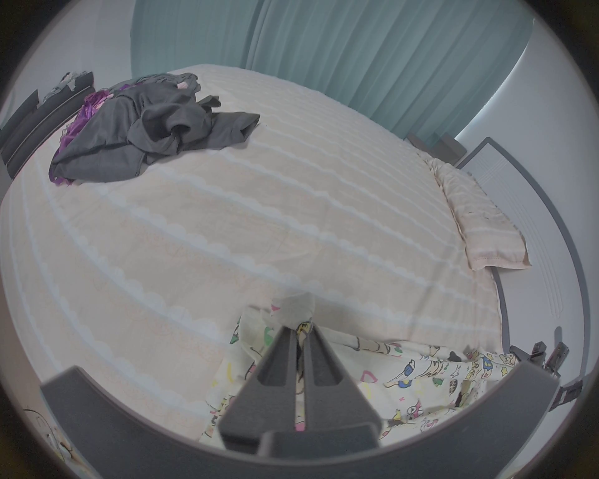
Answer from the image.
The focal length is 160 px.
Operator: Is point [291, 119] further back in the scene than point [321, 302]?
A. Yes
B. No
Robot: A.
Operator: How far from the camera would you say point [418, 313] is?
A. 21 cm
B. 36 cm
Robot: A.
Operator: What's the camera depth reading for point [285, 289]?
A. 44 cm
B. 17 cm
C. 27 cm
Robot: B.
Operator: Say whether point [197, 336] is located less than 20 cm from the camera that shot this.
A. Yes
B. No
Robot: A.
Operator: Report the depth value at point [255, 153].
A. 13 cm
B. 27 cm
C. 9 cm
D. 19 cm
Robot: B.
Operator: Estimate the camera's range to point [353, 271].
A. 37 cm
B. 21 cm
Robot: B.
